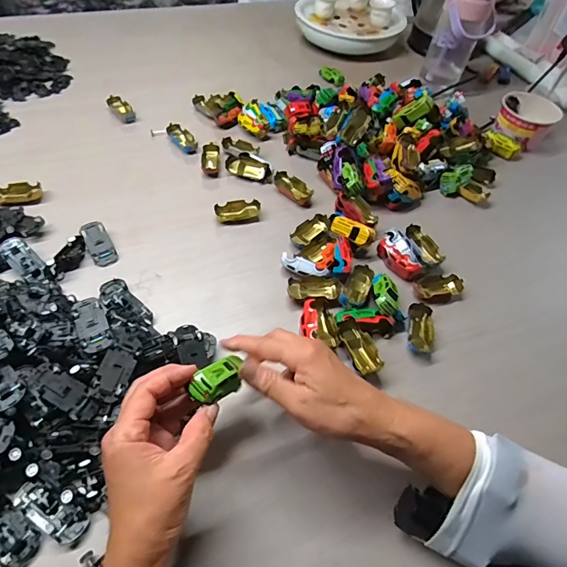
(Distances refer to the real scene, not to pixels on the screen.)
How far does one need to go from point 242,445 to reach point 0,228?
1.320ft

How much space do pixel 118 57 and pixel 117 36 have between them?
10.9cm

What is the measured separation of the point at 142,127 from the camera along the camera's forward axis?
674 millimetres

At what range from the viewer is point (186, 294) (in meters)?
0.49

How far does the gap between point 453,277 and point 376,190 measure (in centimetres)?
16.6

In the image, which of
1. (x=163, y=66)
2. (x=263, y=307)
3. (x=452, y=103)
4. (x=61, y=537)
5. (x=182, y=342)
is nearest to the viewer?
(x=61, y=537)

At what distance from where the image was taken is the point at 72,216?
542mm

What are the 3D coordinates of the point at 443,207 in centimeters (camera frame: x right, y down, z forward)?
(25.1, -12.0, 63.7)

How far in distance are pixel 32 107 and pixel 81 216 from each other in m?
0.29

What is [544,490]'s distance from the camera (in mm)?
319

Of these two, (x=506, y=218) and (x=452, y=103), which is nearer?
(x=506, y=218)

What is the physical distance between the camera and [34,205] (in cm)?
54.0

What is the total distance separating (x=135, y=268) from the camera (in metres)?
0.50

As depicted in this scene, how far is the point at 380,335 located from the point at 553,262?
0.972ft

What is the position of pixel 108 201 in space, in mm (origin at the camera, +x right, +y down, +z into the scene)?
(-257, -121, 574)

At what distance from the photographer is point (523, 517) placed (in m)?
0.32

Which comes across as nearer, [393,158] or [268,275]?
[268,275]

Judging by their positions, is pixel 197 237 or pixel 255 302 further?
pixel 197 237

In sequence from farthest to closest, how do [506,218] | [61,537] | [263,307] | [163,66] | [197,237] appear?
[163,66]
[506,218]
[197,237]
[263,307]
[61,537]

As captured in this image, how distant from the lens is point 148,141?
659mm

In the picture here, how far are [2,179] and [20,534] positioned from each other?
18.85 inches

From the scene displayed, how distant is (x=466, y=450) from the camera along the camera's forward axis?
0.33 m

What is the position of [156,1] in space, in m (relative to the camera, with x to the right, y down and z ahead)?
(-0.612, -1.360, 1.873)
